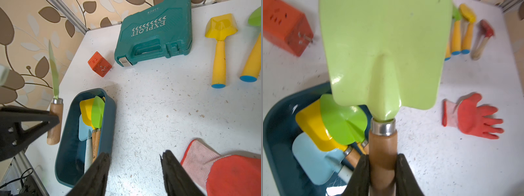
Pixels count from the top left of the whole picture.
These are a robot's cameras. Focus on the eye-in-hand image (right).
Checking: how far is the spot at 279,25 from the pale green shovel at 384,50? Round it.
22 centimetres
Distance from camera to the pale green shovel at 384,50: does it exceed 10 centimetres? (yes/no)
No
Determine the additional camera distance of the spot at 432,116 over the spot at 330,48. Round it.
26 centimetres
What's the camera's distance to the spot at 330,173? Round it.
20 centimetres
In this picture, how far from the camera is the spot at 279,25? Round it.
16 centimetres
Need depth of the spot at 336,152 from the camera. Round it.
20 centimetres
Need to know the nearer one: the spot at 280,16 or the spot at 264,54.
The spot at 280,16
